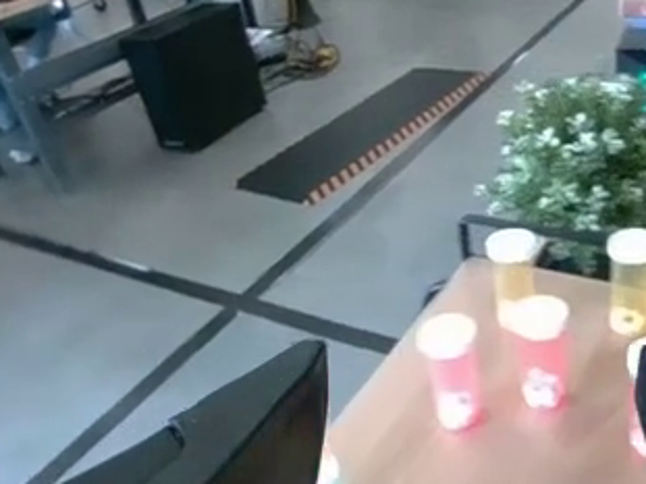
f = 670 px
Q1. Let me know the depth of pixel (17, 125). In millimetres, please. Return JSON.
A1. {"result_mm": 3616}

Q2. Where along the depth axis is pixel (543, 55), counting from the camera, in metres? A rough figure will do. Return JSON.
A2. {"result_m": 3.56}

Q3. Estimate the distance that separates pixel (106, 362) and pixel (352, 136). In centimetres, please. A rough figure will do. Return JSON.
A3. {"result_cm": 155}

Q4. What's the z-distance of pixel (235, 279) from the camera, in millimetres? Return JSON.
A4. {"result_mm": 2376}

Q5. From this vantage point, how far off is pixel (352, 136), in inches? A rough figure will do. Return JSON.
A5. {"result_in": 125}

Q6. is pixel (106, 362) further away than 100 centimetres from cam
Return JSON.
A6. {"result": true}

